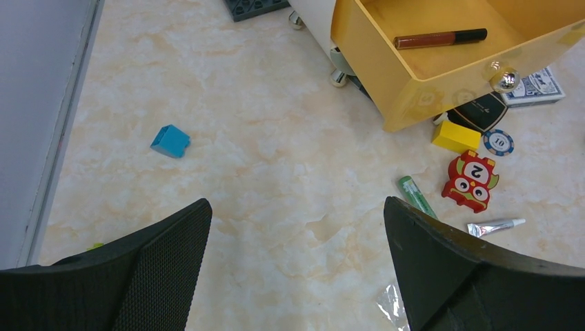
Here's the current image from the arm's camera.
<question>fingertips to the blue block located at <171, 141>, forward component along the gripper's axis only?</question>
<answer>About 17.8 cm.</answer>
<question>Distance from the jaw tips to the green tube along the approach axis?</question>
<answer>About 13.2 cm, forward only.</answer>
<question>To get my fingers lined up with the red owl toy, which way and how far do I move sideways?</question>
<answer>Just about 21.6 cm right.</answer>
<question>Does the yellow block located at <456, 138> appear on the left or right relative to the tool tip?</question>
<answer>I'm going with right.</answer>
<question>How far do I need to slide sideways to line up with the poker chip located at <498, 141>?</question>
<answer>That's 27.2 cm right.</answer>
<question>left or right of the gripper, the green tube?</question>
<answer>Should be right.</answer>
